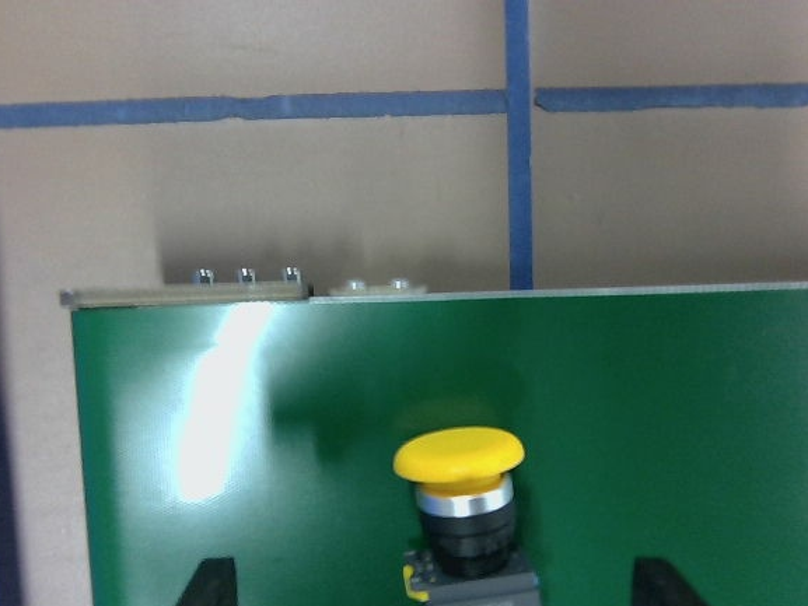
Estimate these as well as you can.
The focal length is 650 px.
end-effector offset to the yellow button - 10 millimeters right; 13 millimeters up; 49 millimeters forward
